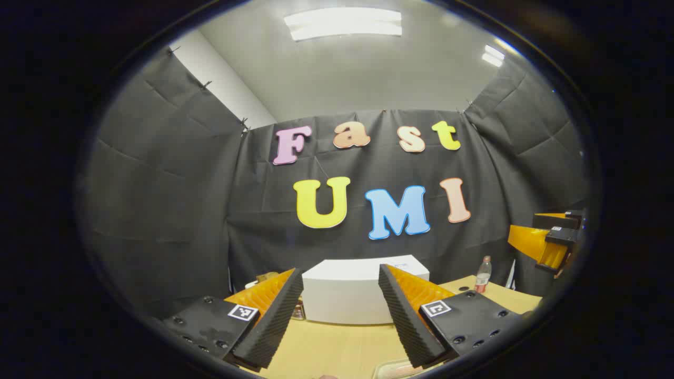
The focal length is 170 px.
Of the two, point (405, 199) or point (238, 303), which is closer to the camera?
point (238, 303)

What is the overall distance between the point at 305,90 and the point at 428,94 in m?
1.895

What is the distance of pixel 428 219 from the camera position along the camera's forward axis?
86.8cm

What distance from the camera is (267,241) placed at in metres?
0.929

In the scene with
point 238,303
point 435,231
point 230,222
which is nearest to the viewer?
point 238,303

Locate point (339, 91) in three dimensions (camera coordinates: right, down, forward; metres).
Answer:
(0.052, -1.769, 2.142)

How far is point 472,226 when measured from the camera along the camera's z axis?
2.544ft

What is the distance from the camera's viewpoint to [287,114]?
263.2 cm

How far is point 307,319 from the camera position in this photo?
0.463 meters

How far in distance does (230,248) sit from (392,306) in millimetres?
1154

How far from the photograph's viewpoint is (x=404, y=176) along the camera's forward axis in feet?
3.247

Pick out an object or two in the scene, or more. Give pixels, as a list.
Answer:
- bottle (483, 275)

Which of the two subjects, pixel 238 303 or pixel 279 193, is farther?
pixel 279 193

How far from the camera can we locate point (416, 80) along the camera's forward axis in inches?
64.01

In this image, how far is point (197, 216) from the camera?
2.349ft

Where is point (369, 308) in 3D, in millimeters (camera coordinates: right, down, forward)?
(109, 427, 422)

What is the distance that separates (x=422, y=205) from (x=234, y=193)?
123.5cm

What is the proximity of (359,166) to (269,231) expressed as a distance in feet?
2.407
